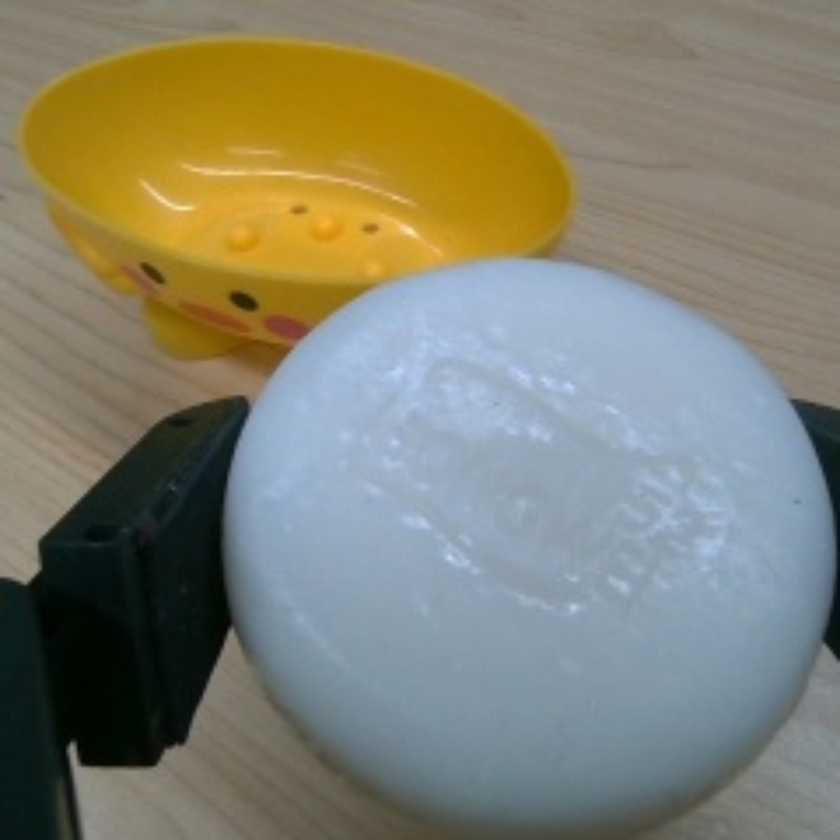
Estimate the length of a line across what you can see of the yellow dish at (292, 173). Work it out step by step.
Physical size ≈ 9.9 cm
Edges: (72, 244), (491, 97)
Apparent size = √((491 - 72)² + (244 - 97)²) = 444 px
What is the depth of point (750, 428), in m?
0.077
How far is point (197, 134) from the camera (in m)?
0.196
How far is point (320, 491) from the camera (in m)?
0.074
